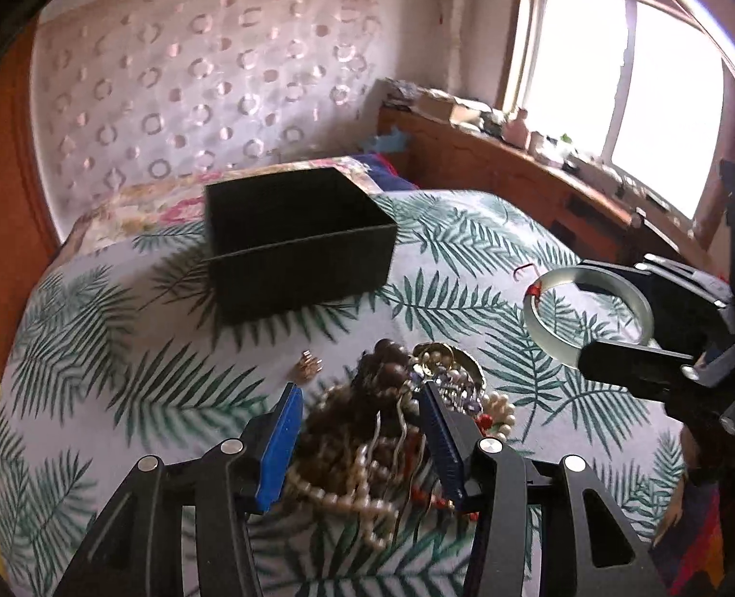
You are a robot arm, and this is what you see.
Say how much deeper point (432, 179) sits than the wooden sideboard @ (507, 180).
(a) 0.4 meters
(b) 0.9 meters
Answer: (a) 0.4 meters
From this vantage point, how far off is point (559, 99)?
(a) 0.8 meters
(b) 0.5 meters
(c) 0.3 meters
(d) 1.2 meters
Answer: (d) 1.2 meters
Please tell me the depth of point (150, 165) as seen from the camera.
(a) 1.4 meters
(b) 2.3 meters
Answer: (a) 1.4 meters
